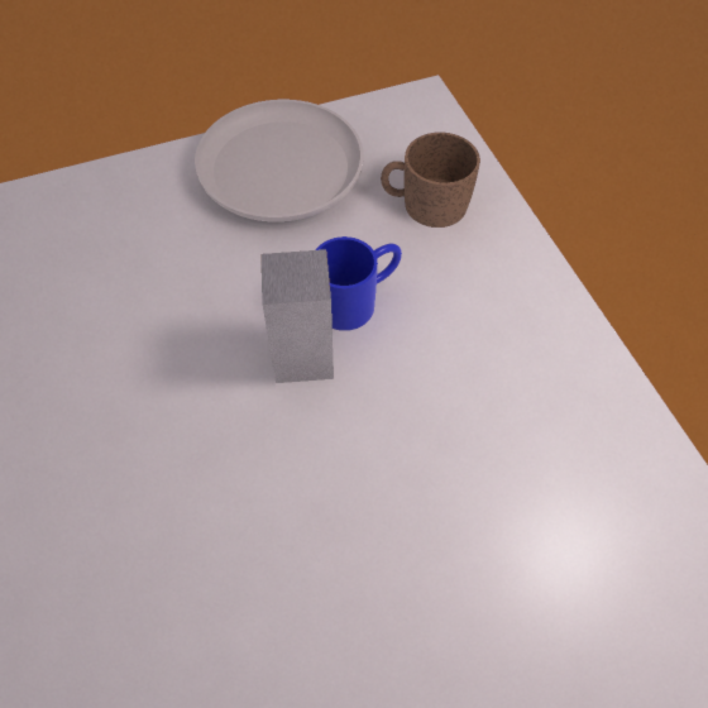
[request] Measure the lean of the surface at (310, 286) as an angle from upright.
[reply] 90 deg
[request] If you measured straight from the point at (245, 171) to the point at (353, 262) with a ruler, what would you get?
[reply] 0.234 m
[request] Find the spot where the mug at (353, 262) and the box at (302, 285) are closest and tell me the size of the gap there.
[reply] 0.006 m
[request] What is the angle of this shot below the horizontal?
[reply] 58 deg
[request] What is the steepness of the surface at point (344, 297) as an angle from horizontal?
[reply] 89 deg
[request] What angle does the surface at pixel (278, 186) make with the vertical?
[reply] 90 deg
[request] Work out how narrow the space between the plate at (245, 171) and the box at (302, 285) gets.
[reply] 0.156 m
